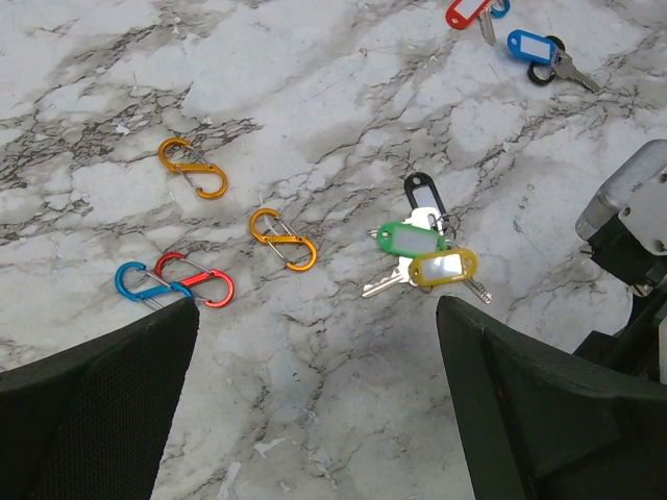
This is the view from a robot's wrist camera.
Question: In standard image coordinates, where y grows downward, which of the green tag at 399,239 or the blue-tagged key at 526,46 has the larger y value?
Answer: the green tag

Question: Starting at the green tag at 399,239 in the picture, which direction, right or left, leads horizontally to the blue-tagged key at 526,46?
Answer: right

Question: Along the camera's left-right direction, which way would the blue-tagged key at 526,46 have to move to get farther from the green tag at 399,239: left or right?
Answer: right

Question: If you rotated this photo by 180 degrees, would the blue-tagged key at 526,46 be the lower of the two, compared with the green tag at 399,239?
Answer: yes

